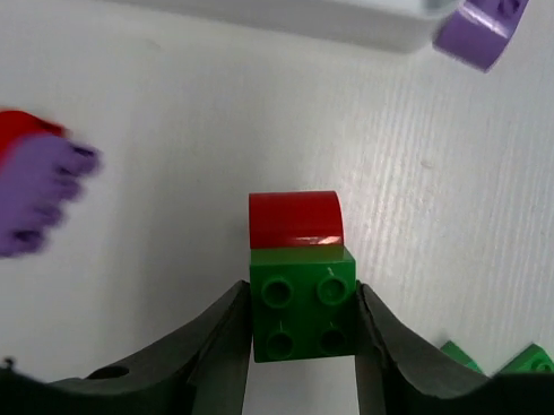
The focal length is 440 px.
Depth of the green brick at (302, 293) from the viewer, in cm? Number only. 13.3
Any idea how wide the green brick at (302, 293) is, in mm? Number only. 31
